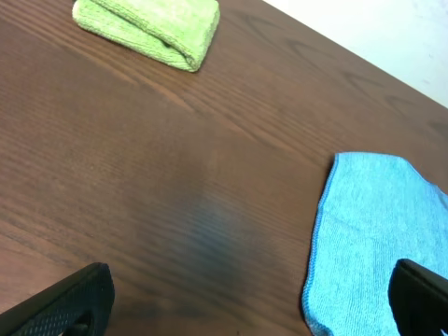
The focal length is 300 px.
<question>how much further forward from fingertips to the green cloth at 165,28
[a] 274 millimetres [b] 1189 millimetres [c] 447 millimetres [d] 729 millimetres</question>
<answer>[a] 274 millimetres</answer>
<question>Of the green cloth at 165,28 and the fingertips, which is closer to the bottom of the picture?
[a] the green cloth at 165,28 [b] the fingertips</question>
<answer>[b] the fingertips</answer>
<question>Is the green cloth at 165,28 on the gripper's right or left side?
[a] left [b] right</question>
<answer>[a] left</answer>
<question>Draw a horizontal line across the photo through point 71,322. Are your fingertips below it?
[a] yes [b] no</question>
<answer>[b] no</answer>
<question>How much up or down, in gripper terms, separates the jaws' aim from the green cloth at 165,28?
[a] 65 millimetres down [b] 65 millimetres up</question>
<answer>[b] 65 millimetres up</answer>
